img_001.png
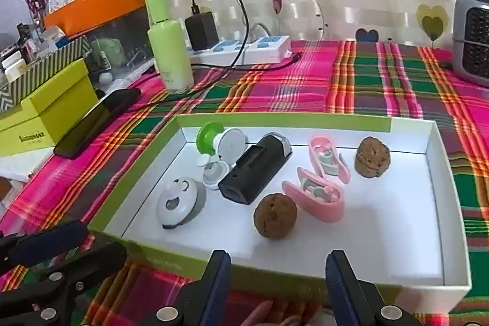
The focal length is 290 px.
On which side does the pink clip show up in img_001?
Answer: Right
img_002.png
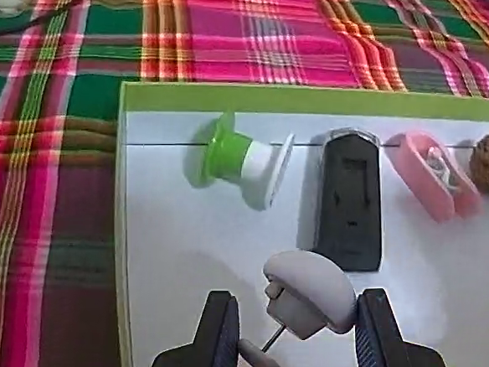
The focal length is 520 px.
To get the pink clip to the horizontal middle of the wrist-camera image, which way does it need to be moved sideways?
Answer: Left
